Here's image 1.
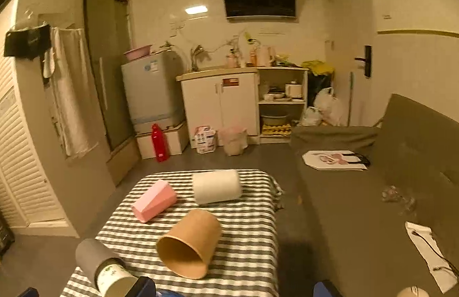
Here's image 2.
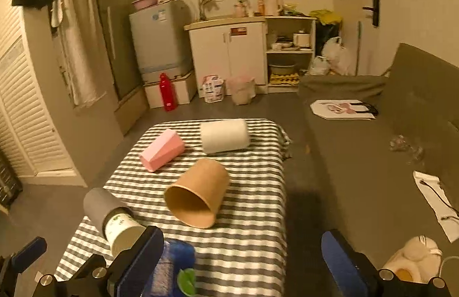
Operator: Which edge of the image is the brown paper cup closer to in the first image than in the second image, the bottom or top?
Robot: Bottom.
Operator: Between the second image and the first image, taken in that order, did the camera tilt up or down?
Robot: Up.
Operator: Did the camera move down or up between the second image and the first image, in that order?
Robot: Up.
